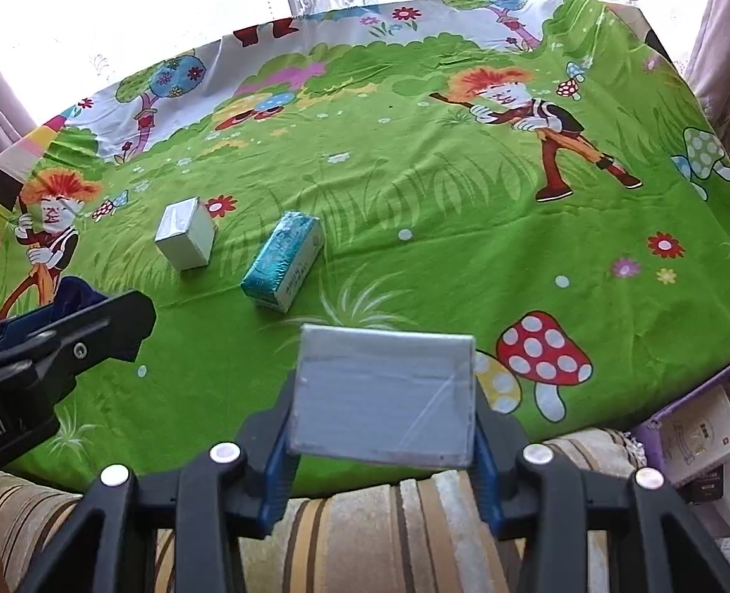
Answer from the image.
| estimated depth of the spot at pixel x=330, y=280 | 27.9 cm |
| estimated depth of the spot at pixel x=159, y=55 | 55.8 cm |
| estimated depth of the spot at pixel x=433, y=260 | 27.3 cm |
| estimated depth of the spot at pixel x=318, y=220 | 28.2 cm |
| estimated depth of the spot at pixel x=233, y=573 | 5.1 cm |
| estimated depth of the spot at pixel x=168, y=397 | 24.8 cm |
